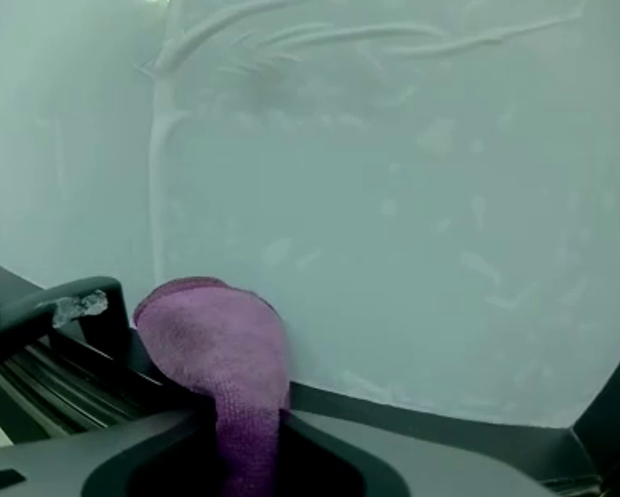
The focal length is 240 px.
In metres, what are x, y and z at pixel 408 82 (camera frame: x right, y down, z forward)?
(0.046, -0.075, 0.101)

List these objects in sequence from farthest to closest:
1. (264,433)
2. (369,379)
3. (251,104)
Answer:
(369,379)
(251,104)
(264,433)

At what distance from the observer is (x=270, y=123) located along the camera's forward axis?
4.32 inches

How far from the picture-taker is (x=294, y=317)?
13.0 cm

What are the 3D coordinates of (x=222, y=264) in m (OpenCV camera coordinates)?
(-0.048, 0.008, 0.126)

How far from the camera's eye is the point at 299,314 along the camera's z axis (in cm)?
12.9

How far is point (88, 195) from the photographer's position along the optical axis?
124 millimetres

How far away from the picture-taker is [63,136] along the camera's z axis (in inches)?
4.51

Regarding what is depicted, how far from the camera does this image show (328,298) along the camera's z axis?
126 millimetres

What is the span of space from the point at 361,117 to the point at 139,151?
0.119 meters

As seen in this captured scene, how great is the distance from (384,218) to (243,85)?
9.2 cm

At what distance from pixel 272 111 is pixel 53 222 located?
19.2cm

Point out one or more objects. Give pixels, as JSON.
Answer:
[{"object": "purple cloth", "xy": [218, 360]}]

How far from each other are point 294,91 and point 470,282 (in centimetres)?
12.7

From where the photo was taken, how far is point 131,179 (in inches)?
4.71

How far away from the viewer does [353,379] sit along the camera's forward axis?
0.136 m

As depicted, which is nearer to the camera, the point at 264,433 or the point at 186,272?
the point at 264,433

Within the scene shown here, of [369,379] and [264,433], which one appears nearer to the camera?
[264,433]
